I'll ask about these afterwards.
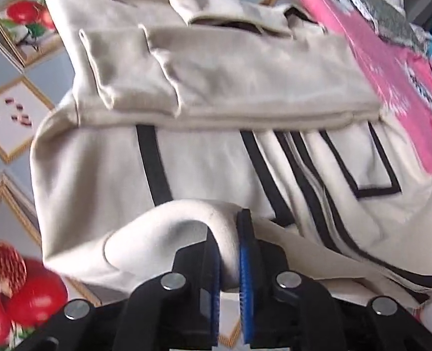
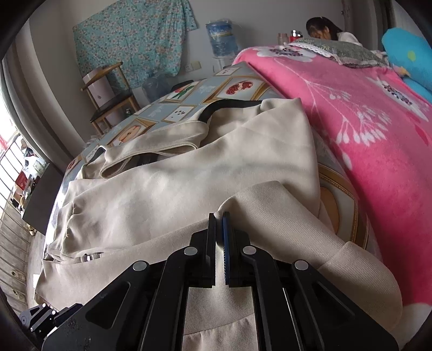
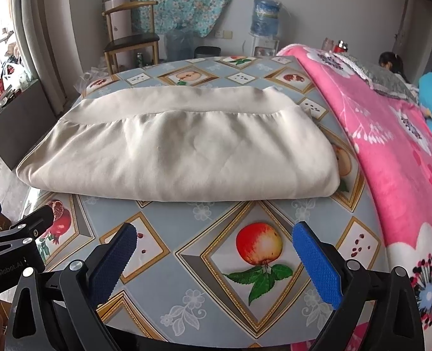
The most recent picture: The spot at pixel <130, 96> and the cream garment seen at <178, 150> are one hundred ninety-two millimetres apart.
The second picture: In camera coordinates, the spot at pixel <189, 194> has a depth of one hundred seventy-two millimetres.
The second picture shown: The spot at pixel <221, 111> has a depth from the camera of two hundred fifty-four millimetres.
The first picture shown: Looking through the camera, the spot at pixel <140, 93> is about two hundred forty-seven millimetres away.
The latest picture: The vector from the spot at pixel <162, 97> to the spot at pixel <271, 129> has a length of two hundred three millimetres.
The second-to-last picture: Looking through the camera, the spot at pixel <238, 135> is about two hundred six millimetres away.
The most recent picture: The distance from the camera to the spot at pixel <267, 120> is three hundred ten millimetres.
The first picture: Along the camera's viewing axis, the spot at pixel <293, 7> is four hundred eighty-nine millimetres out.
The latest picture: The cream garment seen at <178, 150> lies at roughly two hundred forty-four millimetres from the camera.
